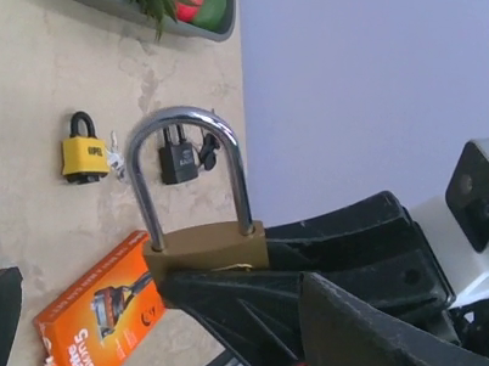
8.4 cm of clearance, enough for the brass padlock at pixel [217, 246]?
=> Yes
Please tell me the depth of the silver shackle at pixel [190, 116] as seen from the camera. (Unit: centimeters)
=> Approximately 17.7 cm
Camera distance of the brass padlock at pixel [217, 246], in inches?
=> Approximately 8.5 in
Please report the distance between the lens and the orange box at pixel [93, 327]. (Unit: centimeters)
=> Approximately 45.8 cm
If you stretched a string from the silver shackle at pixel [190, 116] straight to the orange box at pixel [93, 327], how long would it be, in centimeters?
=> Approximately 33.4 cm
